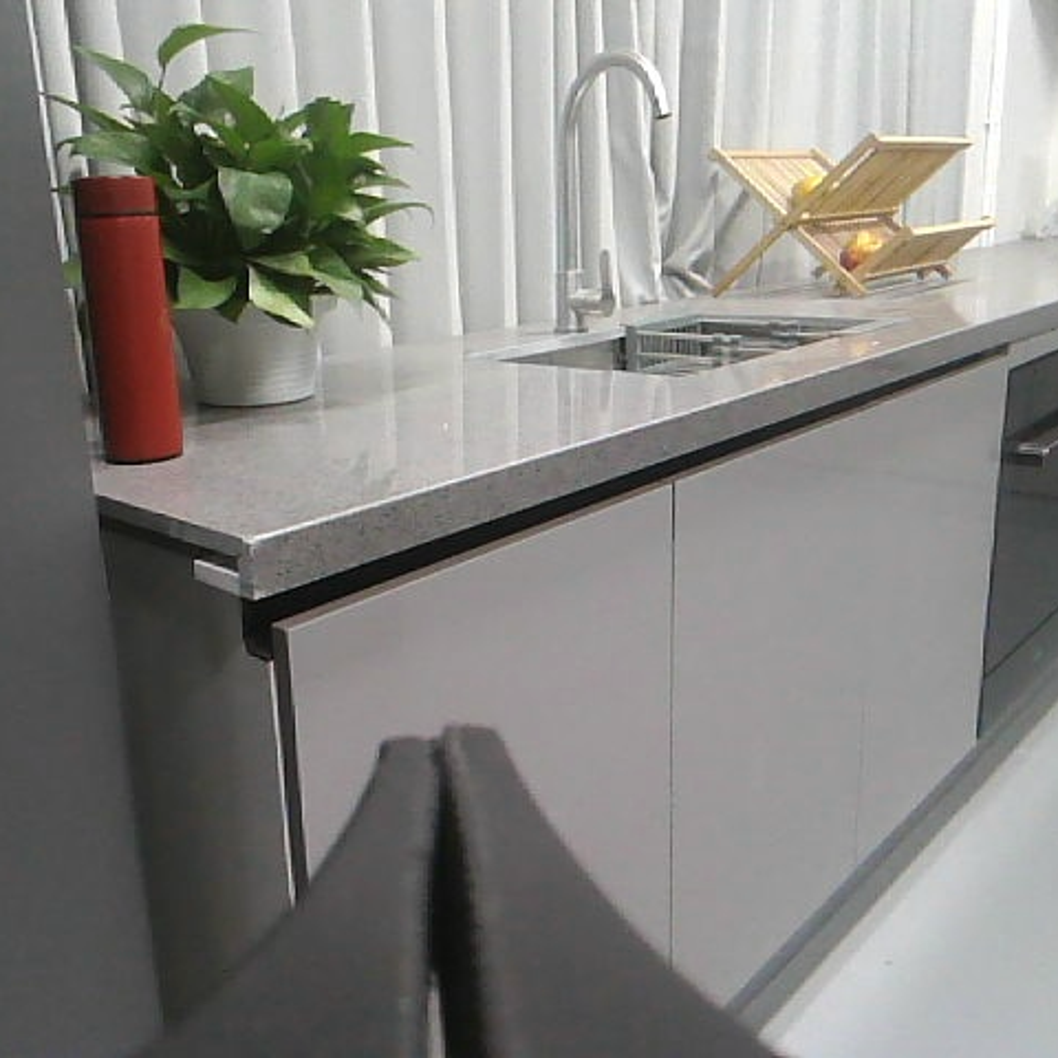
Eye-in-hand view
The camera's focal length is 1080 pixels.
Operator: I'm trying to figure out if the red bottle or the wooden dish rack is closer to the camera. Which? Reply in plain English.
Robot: The red bottle, I think.
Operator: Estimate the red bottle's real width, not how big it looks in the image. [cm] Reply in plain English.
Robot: My estimate is 6.2cm.
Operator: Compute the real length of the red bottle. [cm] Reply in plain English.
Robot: 22.1cm end to end.
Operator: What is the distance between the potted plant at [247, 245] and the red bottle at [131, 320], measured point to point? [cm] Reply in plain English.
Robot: Somewhere around 18.8cm.
